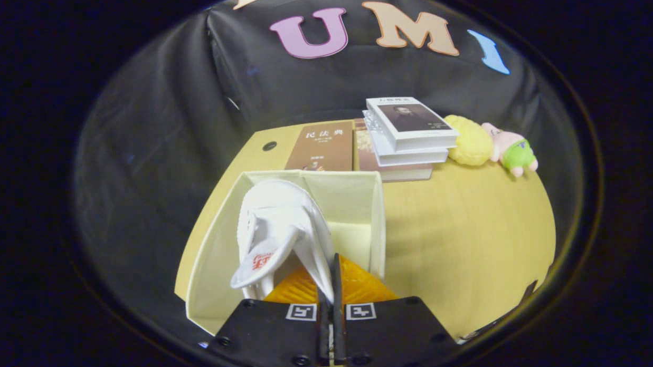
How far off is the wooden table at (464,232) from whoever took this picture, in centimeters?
Close to 25.1 centimeters.
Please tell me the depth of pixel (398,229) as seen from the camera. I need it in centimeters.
Pixel (398,229) sits about 29.3 centimeters away.
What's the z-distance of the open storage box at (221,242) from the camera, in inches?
Estimated at 7.2 inches.
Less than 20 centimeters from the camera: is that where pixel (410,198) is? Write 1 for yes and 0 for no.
0
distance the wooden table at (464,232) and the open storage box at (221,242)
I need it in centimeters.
Around 42.0 centimeters.
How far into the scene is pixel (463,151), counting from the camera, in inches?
Approximately 12.6 inches.
